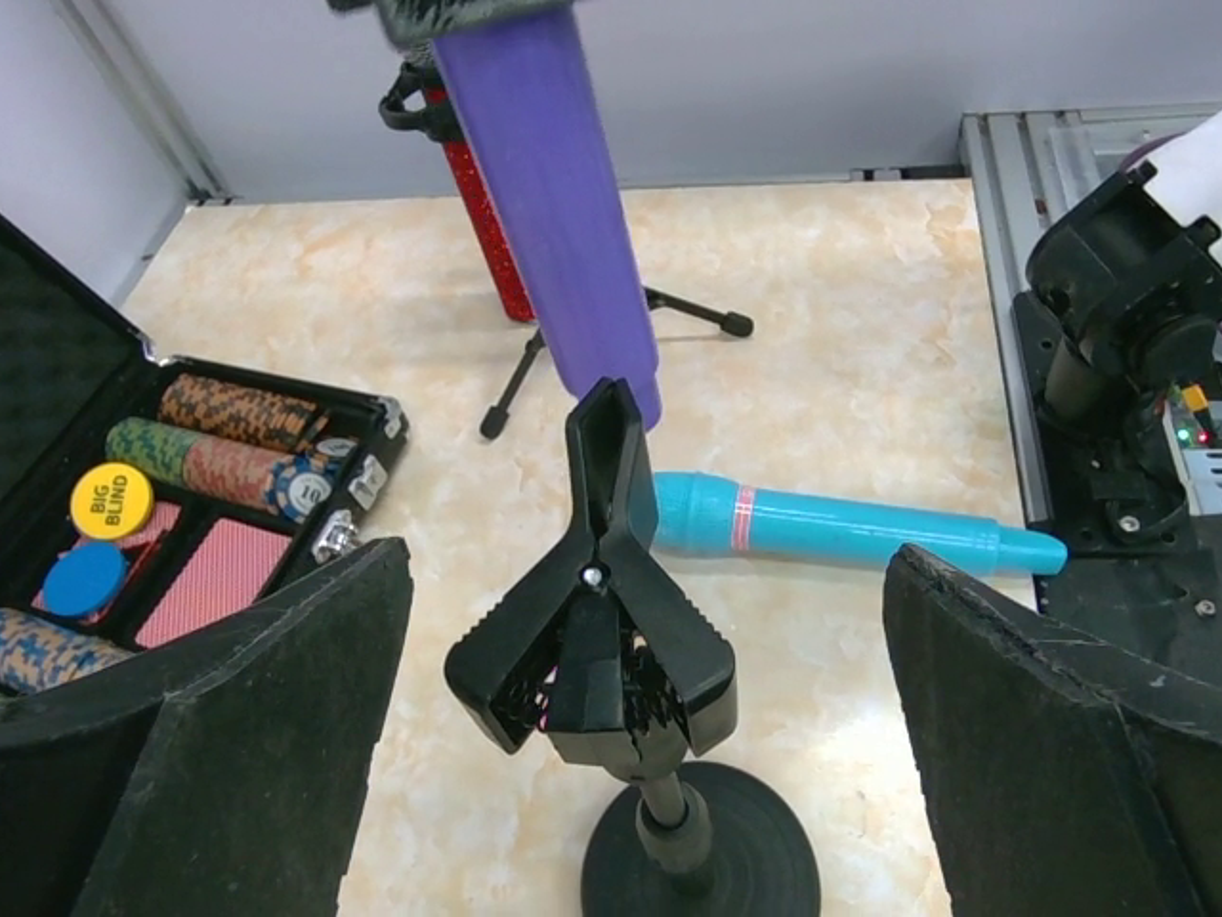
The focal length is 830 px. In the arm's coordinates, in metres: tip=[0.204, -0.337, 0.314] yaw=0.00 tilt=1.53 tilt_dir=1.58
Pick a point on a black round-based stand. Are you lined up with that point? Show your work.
Black round-based stand: at (762, 879)
Spot straight below the gripper: (642, 579)
Offset right in the image ≈ 0.006 m
Offset up in the image ≈ 0.002 m
Image right, in the arm's axes = (cos(yaw), sin(yaw)) = (cos(0.00), sin(0.00)) = (1.000, 0.000)
Image up, in the arm's axes = (-sin(yaw), cos(yaw)) = (0.000, 1.000)
Move = offset right · image right + offset up · image up = 0.006 · (1.000, 0.000) + 0.002 · (0.000, 1.000) = (0.006, 0.002) m
Goal = tip + move = (0.204, -0.337) + (0.006, 0.002) = (0.210, -0.335) m
Distance to move = √(0.006² + 0.002²) = 0.006 m
Lined up (within 0.02 m)? 0.006 < 0.02, so yes
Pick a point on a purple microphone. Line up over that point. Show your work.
Purple microphone: at (514, 71)
Spot straight below the gripper: (642, 579)
Offset right in the image ≈ -0.019 m
Offset up in the image ≈ 0.100 m
Image right, in the arm's axes = (cos(yaw), sin(yaw)) = (cos(0.00), sin(0.00)) = (1.000, 0.000)
Image up, in the arm's axes = (-sin(yaw), cos(yaw)) = (0.000, 1.000)
Move = offset right · image right + offset up · image up = -0.019 · (1.000, 0.000) + 0.100 · (0.000, 1.000) = (-0.019, 0.100) m
Goal = tip + move = (0.204, -0.337) + (-0.019, 0.100) = (0.185, -0.237) m
Distance to move = √((-0.019)² + 0.100²) = 0.102 m
Lined up before the move (within 0.02 m)? 0.102 ≥ 0.02, so no
